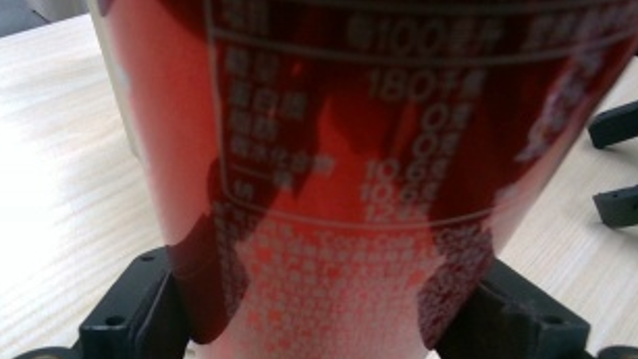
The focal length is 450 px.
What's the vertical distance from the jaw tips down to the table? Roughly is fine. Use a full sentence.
The tool tip's height over the table is 10 cm.
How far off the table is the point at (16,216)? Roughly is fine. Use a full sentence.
The point at (16,216) is 0 cm above the table.
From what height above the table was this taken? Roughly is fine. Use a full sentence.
The lens's height over the table is 19 cm.
